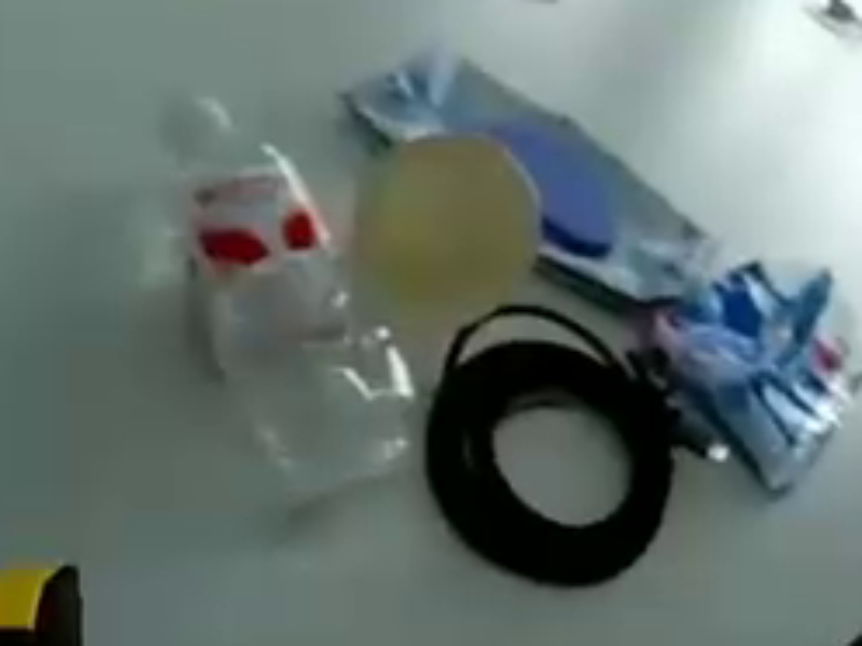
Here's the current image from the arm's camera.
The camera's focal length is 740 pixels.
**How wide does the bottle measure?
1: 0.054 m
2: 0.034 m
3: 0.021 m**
1

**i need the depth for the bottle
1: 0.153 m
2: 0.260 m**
2

